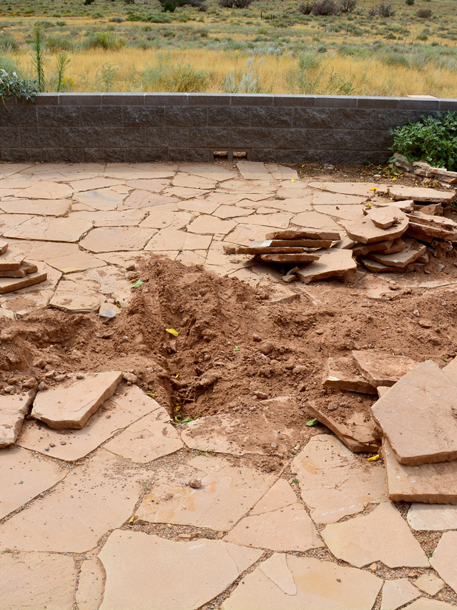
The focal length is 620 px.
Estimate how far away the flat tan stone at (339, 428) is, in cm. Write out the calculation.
Edges: (304, 410), (378, 451)
Actual size ~ 39.6 cm
Size in pixels = sqrt((378 - 304)**2 + (451 - 410)**2) = 85 px
Distance = focal length * actual size / size in pixels = 620 * 39.6 / 85 = 288.8 cm
